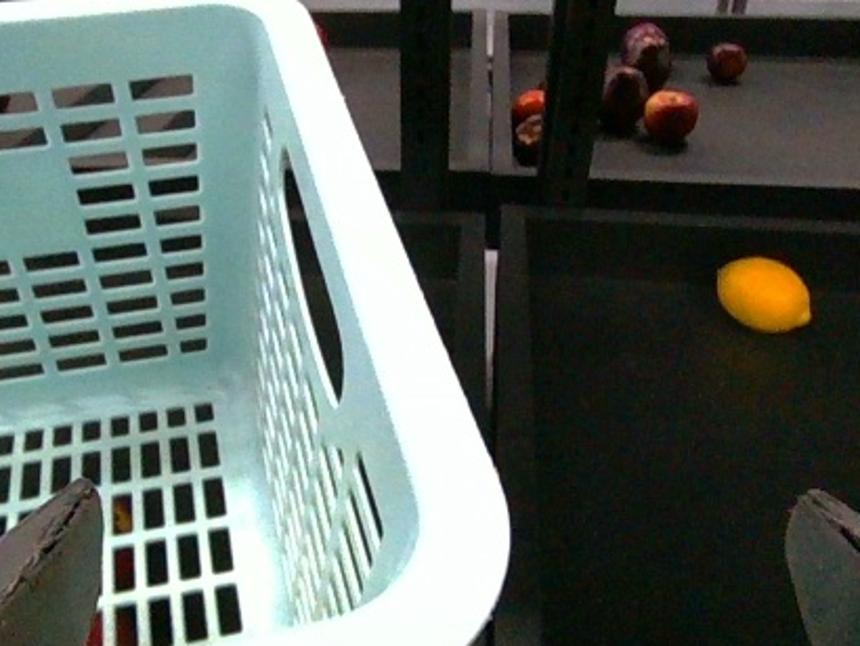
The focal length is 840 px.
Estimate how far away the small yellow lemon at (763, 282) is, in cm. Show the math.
Actual size ~ 7.6 cm
Endpoints: (763, 256), (763, 332)
Size in pixels = 332 - 256 = 76 px
Depth = focal length * actual size / size in pixels = 840 * 7.6 / 76 = 84.0 cm
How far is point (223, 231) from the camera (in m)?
0.368
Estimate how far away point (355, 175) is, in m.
0.245
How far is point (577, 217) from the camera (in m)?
0.854
